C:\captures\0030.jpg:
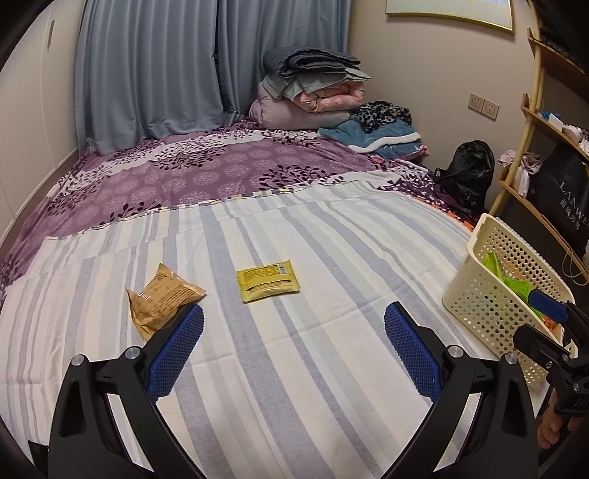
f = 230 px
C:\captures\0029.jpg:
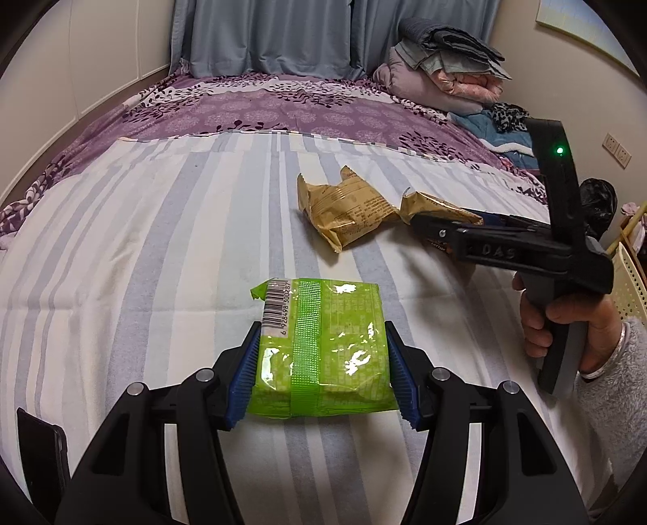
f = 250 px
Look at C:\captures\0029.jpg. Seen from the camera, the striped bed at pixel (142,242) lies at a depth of 18.6 cm.
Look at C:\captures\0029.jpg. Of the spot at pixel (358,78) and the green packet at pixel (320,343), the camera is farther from the spot at pixel (358,78).
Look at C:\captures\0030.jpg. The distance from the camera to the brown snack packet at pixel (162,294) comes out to 23.7 cm.
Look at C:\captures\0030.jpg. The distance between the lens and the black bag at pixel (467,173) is 70.8 cm.
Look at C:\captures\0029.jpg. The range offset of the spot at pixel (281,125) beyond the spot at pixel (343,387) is 45.8 cm.
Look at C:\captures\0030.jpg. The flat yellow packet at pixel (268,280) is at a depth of 29.5 cm.
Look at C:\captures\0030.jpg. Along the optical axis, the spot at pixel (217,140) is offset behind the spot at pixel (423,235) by 63.1 cm.
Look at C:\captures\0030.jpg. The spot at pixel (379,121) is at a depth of 107.3 cm.
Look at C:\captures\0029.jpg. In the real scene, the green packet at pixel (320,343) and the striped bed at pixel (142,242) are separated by 19.3 cm, point to point.
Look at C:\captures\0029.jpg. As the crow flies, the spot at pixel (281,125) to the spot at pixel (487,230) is 56.5 cm.
